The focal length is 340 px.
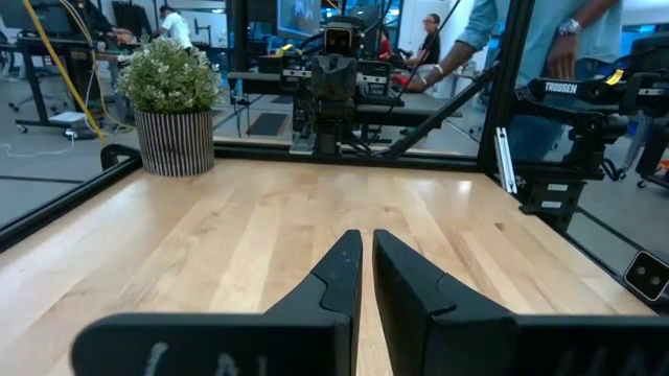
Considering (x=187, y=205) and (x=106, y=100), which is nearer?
(x=187, y=205)

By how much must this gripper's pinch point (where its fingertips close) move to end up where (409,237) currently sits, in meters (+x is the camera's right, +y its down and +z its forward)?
(0.091, 0.046, 0.366)

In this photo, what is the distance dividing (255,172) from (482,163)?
0.499m

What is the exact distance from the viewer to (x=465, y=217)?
0.549m

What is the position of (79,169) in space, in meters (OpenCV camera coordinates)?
(-2.245, -0.188, 2.922)

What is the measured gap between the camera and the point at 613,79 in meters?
0.710

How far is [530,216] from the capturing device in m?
0.567

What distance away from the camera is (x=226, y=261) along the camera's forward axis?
1.297 ft

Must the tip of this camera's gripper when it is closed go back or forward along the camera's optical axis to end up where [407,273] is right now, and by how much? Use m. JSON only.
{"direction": "back", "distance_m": 0.034}

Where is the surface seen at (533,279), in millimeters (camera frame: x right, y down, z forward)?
(235, 106, 402)

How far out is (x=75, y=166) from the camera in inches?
117.77

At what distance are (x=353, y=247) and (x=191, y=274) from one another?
33.3cm

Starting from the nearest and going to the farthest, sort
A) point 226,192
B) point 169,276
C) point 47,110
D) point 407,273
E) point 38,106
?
point 407,273
point 169,276
point 226,192
point 38,106
point 47,110

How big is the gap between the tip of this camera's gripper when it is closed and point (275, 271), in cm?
29.8

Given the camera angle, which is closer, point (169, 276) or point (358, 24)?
point (169, 276)

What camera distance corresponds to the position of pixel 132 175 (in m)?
0.614

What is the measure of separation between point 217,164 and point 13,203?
8.561ft

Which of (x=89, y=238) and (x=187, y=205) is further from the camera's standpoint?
(x=187, y=205)

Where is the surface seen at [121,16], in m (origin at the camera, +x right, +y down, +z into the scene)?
(-2.536, -2.063, 3.938)

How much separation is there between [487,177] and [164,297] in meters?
0.662

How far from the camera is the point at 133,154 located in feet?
2.144

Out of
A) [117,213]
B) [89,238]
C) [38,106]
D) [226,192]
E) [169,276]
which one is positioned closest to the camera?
[169,276]

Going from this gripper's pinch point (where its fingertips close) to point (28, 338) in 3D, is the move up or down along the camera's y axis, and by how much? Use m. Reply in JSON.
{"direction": "down", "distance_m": 0.103}

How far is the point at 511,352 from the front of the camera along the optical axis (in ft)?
0.123

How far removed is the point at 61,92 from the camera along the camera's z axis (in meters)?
4.052

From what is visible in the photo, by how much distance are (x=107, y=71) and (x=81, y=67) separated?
0.225 meters

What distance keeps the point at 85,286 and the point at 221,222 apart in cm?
17.5
